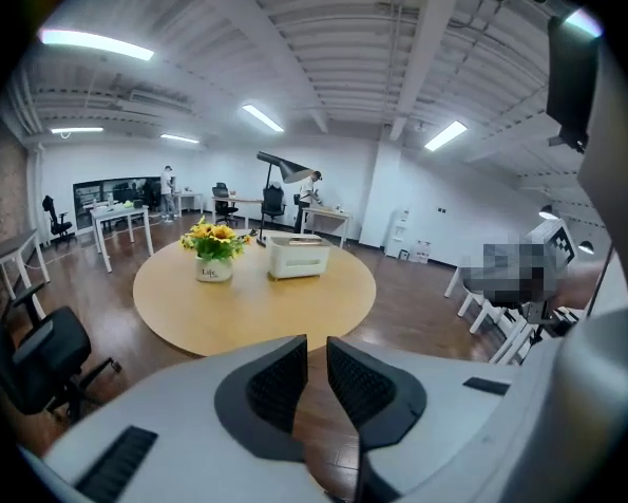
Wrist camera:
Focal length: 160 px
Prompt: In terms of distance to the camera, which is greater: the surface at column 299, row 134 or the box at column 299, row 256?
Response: The surface at column 299, row 134.

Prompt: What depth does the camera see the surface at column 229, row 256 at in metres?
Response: 0.44 metres.

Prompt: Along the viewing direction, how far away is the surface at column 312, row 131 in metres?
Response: 3.61 metres.

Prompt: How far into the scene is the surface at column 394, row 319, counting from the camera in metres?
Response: 1.49 metres.

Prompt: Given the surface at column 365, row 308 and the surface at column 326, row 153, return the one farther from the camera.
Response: The surface at column 326, row 153.

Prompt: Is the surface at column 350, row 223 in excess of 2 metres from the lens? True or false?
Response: True.

